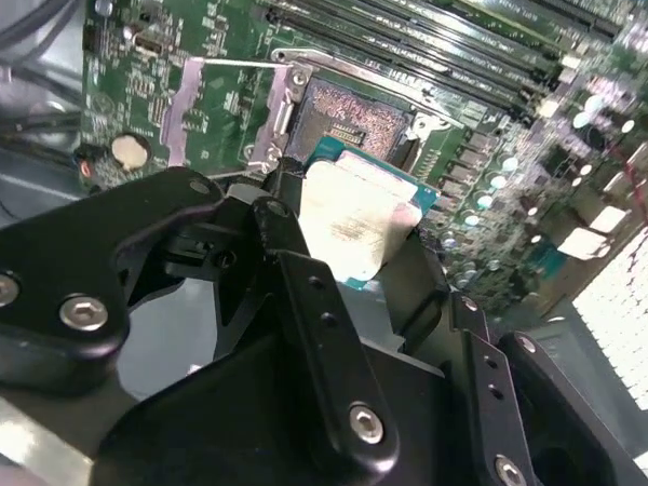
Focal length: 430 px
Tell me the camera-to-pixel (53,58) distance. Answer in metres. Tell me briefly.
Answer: Looks like 0.232 m.
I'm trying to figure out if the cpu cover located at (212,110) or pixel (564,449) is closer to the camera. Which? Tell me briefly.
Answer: It's pixel (564,449).
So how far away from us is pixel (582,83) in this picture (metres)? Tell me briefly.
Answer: Pixel (582,83) sits about 0.221 m away.
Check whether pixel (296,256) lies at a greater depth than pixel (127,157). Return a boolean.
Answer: false
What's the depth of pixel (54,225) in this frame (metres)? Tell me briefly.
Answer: Pixel (54,225) sits about 0.071 m away.
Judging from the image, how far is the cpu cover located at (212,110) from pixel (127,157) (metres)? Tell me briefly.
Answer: Close to 0.058 m.
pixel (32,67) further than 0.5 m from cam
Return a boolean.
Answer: false
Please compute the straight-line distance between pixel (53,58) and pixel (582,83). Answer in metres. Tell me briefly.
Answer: Around 0.285 m, point to point.
